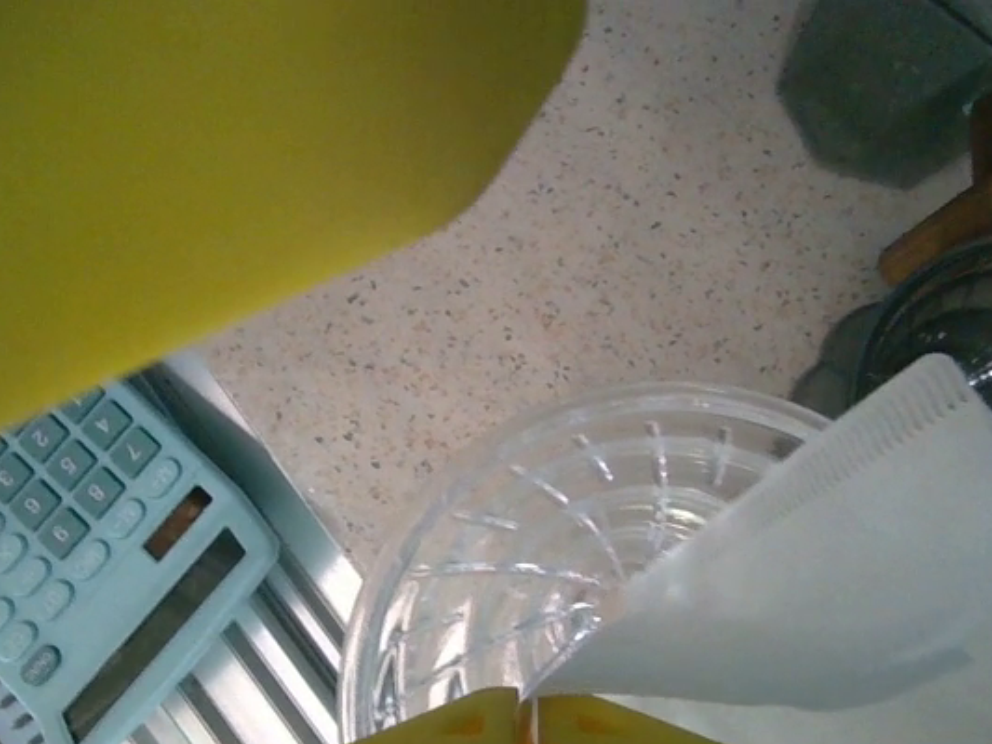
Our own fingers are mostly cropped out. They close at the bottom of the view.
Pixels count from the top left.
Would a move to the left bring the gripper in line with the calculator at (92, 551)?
Yes.
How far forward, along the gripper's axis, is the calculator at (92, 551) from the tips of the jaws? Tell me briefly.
About 17 centimeters along the axis.
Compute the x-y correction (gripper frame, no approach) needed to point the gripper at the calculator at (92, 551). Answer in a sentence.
Go 17 centimeters left and 9 centimeters down.
